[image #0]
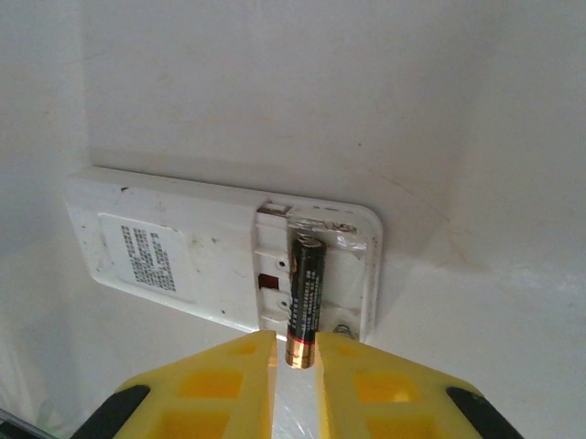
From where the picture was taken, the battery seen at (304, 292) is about eleven centimetres away.
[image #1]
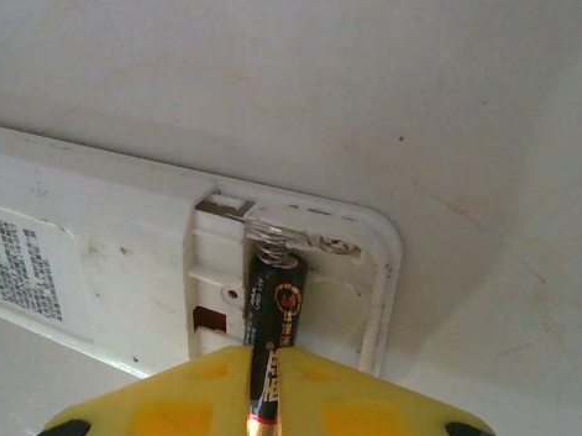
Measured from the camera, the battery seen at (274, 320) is nine centimetres away.
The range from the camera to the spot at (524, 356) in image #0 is ten centimetres.
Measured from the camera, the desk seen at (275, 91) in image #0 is eleven centimetres away.
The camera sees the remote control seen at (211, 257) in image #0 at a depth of twelve centimetres.
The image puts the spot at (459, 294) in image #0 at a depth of eleven centimetres.
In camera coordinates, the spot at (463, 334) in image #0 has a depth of eleven centimetres.
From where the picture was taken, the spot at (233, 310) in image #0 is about twelve centimetres away.
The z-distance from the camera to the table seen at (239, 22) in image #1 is eight centimetres.
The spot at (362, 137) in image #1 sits eight centimetres from the camera.
